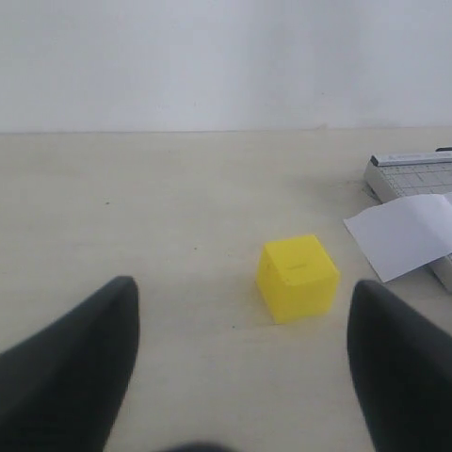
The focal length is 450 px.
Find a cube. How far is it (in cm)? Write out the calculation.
Pixel: (298, 275)
Opposite edges: (288, 239), (307, 316)
Size in the image = sqrt((307 - 288)**2 + (316 - 239)**2) = 79 px
True size ~ 8.3 cm
Depth = focal length * true size / size in the image = 450 * 8.3 / 79 = 47.3 cm
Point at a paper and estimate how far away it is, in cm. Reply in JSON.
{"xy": [411, 231], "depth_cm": 56.0}
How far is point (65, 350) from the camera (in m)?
0.08
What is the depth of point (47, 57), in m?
0.60
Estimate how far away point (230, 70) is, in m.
0.67
